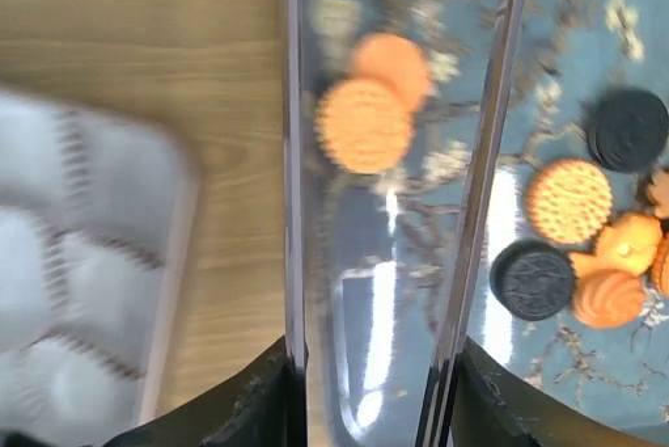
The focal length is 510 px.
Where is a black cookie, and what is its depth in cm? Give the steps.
Pixel: (530, 275)
Endpoints: (491, 281), (574, 281)
Apparent size = 574 − 491 = 83 px
True size ≈ 4.8 cm
Depth = focal length × true size / apparent size = 510 × 4.8 / 83 = 29.5 cm
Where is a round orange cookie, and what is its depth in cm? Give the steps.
Pixel: (363, 122)
Endpoints: (329, 92), (398, 161)
Apparent size = √((398 − 329)² + (161 − 92)²) = 98 px
True size ≈ 4.9 cm
Depth = focal length × true size / apparent size = 510 × 4.9 / 98 = 25.5 cm
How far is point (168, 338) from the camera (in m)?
0.28
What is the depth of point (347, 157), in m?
0.27
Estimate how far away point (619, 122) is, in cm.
28.3
